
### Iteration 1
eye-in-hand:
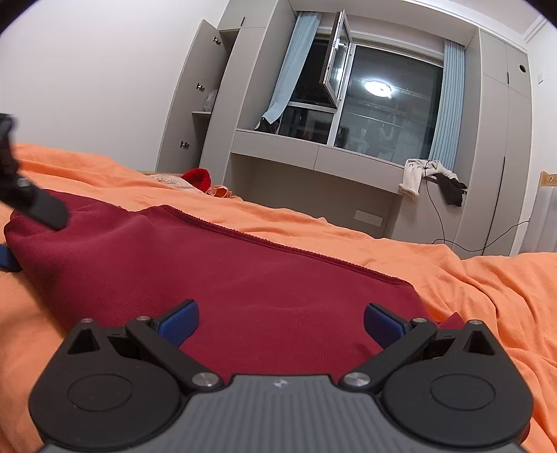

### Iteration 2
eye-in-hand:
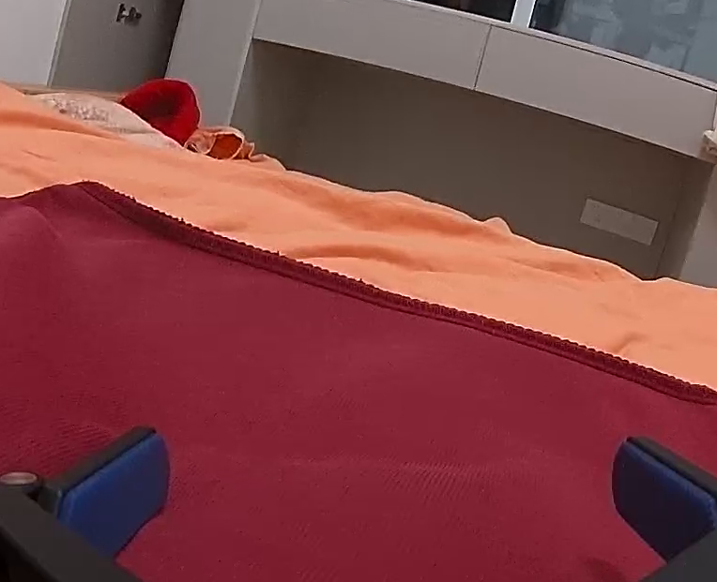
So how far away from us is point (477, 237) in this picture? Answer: 66.8 centimetres
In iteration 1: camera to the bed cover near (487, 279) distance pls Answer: 40.9 centimetres
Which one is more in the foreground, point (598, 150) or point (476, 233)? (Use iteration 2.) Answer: Point (476, 233)
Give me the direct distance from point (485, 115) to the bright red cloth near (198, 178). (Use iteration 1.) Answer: 210.5 centimetres
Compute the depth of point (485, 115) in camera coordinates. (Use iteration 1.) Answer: 132.4 centimetres
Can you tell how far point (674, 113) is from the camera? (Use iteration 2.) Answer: 163.7 centimetres
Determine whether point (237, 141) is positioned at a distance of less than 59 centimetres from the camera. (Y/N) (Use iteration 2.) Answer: N
